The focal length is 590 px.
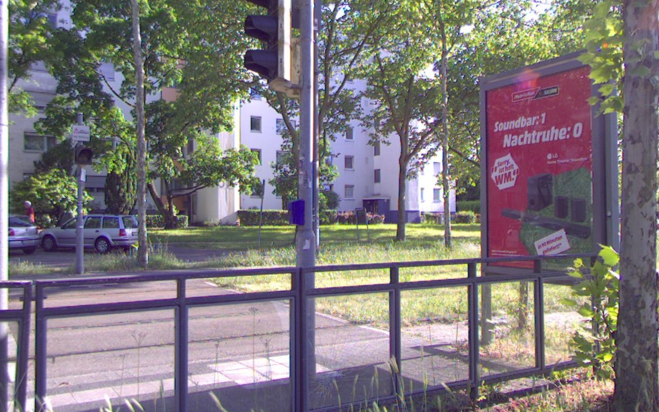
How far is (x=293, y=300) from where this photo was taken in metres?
8.85

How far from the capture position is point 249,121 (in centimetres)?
5386

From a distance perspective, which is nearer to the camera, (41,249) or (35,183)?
(41,249)

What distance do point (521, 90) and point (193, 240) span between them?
70.7ft

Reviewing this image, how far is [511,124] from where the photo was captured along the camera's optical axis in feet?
19.2

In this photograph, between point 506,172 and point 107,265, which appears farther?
point 107,265

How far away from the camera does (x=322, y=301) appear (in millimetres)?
8794

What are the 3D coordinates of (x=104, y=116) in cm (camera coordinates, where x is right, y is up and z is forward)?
(-1273, 484, 3230)

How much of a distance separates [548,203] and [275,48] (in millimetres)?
2867

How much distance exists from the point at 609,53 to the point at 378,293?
20.8 feet

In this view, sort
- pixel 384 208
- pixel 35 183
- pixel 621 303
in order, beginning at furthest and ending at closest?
pixel 384 208, pixel 35 183, pixel 621 303

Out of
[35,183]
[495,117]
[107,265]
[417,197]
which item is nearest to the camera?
[495,117]

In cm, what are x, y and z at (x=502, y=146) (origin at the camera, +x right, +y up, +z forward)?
(170, 56, 593)

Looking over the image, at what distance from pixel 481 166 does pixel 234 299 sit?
436 centimetres

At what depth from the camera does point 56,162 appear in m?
40.4

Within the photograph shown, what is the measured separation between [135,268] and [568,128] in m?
10.3

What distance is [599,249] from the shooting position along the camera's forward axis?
14.0 feet

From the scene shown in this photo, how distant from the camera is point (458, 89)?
98.2ft

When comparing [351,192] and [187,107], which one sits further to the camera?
[351,192]

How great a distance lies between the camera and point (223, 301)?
29.0 feet

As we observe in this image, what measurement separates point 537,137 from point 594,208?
887 millimetres

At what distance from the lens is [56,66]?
29129 mm

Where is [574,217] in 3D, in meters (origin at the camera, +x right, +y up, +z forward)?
(2.13, -0.09, 5.30)
